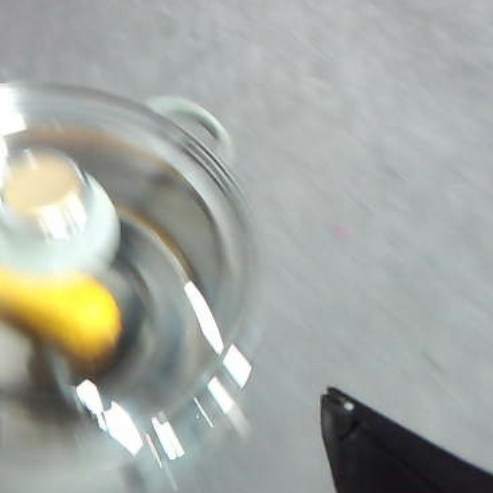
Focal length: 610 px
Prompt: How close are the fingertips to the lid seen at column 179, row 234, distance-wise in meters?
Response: 0.298

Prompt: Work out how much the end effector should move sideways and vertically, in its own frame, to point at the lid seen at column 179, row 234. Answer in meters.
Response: right: 0.013; down: 0.041

